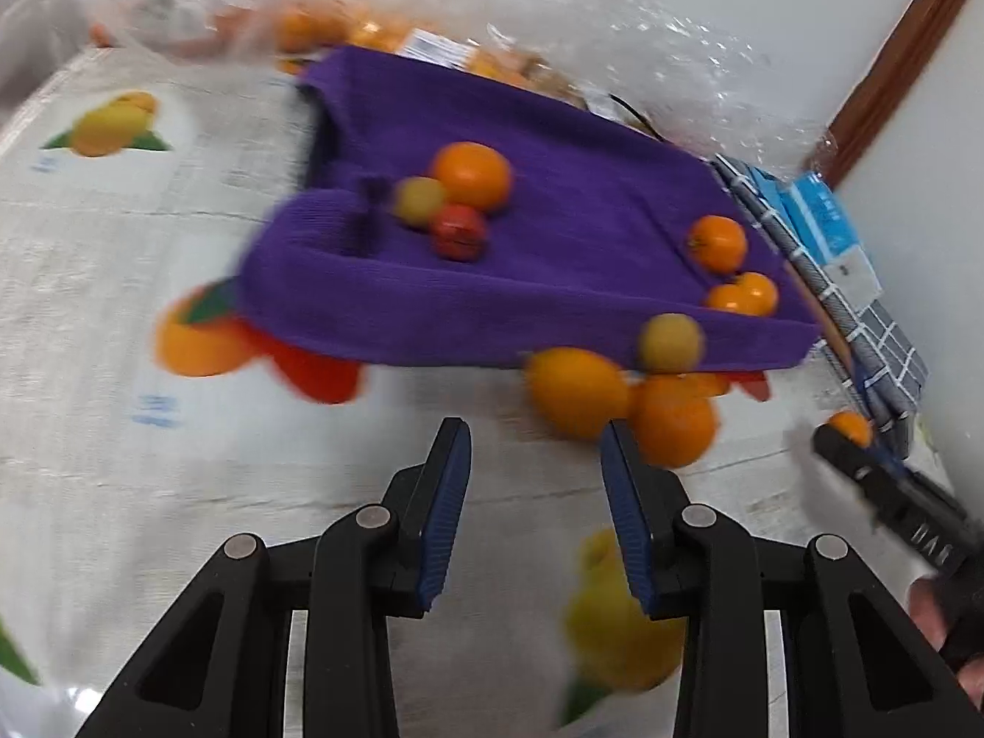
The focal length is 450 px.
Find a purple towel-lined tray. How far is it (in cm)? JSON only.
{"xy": [587, 245], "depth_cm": 26.3}
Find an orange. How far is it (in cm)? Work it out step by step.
Location: (472, 171)
Edges: (432, 163), (511, 186)
Size in the image = sqrt((511 - 432)**2 + (186 - 163)**2) = 82 px
Actual size ~ 4.2 cm
Depth = focal length * actual size / size in the image = 450 * 4.2 / 82 = 23.0 cm
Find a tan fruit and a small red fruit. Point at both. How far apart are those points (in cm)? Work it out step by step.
Tan fruit: pixel (673, 338), depth ~ 18.2 cm
Small red fruit: pixel (461, 228), depth ~ 19.2 cm
Offset across the image ~ 10.1 cm
Depth offset = 19.2 - 18.2 = 1.0 cm
Distance = sqrt(offset across the image**2 + depth offset**2) = sqrt(10.1**2 + 1.0**2) = 10.1 cm
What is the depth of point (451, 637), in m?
0.105
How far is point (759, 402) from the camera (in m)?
0.253
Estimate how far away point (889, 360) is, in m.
0.390
